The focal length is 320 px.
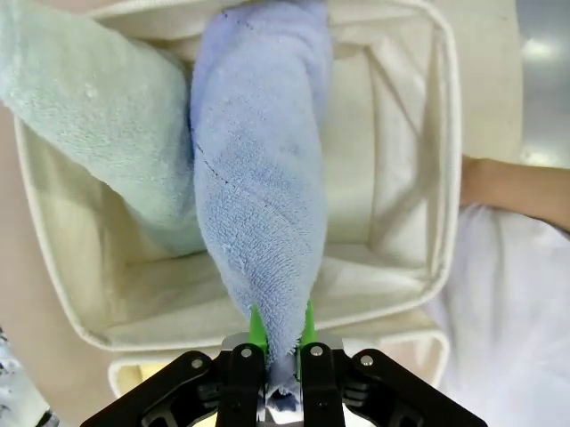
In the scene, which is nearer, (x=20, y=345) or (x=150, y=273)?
(x=150, y=273)

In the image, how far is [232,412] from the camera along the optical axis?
7.9cm

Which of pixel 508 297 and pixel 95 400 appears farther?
pixel 95 400

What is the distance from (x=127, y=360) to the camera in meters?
0.202

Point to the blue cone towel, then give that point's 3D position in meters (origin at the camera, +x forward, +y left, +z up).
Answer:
(259, 187), at (0.145, 0.012, 0.015)

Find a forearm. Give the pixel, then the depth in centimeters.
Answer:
(512, 182), 27.9 centimeters

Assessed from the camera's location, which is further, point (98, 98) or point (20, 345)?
point (20, 345)

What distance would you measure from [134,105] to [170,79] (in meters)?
0.039

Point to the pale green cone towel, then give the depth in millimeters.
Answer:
(99,107), 133 millimeters

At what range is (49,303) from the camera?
0.328 meters

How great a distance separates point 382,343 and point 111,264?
22.0cm

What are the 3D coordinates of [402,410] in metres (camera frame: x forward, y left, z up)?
(0.085, -0.037, -0.060)

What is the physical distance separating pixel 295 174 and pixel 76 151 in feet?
0.378

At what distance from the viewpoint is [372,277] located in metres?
0.240

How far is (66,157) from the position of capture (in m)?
0.185

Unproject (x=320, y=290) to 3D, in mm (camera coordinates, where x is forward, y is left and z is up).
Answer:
(242, -27, -53)

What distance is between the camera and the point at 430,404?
80mm

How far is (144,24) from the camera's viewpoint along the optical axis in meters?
0.158

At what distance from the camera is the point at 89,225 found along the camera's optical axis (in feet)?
0.687

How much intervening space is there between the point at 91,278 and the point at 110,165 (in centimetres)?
9.6
